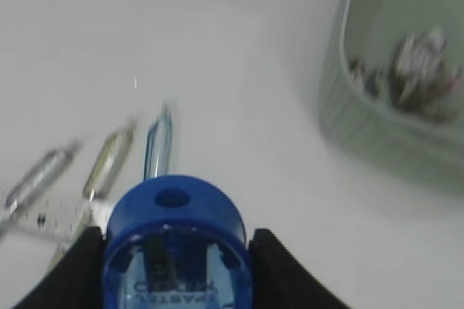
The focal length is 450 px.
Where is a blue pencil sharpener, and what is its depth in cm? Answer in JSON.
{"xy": [178, 279], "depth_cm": 9.8}
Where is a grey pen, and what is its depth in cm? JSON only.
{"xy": [42, 174], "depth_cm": 30.5}
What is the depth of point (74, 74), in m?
0.334
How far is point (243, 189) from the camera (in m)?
0.305
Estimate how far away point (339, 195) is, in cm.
30.1
